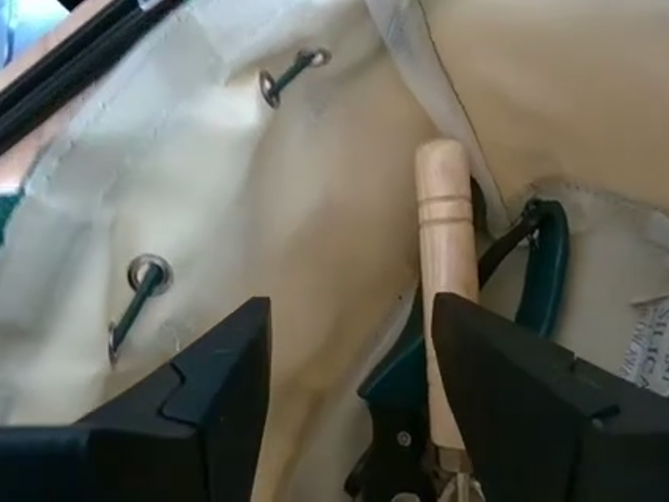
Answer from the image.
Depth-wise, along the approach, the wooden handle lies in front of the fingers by 0.040 meters.
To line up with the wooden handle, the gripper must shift right.
